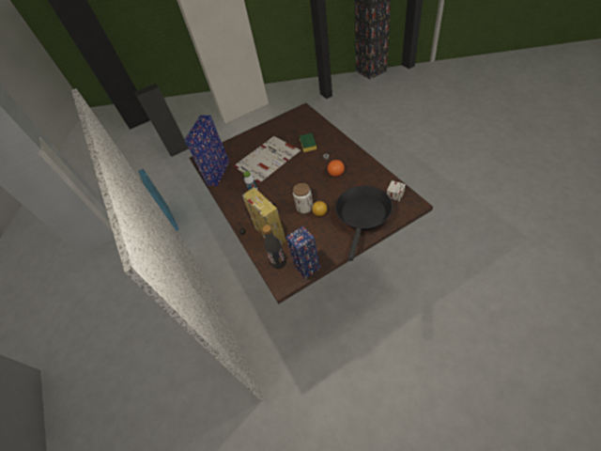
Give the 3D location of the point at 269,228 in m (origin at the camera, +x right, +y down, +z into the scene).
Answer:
(-0.112, 0.012, 1.228)

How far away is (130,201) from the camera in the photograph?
1.264m

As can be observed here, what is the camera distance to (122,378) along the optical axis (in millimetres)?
2100

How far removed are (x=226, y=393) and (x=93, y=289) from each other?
1.331 m

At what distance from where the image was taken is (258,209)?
1310mm

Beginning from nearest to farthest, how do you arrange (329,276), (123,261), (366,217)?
(123,261) < (366,217) < (329,276)

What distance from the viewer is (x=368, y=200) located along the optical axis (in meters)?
1.541

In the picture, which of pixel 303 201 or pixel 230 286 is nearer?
pixel 303 201

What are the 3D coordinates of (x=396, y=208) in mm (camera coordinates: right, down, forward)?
(417, -75, 1497)

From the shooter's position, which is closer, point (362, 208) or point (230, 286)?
point (362, 208)

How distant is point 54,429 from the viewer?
6.466 feet

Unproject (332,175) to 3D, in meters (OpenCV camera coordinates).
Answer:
(0.154, -0.239, 1.644)

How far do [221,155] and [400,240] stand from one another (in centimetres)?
136.9

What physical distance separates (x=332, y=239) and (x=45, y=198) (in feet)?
6.783

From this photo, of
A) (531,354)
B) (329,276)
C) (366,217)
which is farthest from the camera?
(329,276)

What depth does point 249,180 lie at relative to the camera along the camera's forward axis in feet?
5.307

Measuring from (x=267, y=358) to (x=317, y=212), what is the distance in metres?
1.045

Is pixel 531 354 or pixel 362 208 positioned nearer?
pixel 362 208

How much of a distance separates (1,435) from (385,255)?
2.305 meters

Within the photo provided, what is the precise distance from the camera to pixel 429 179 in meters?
2.730

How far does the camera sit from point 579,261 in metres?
2.142

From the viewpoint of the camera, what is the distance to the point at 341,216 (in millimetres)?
1492

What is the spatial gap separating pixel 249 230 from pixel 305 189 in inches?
12.30
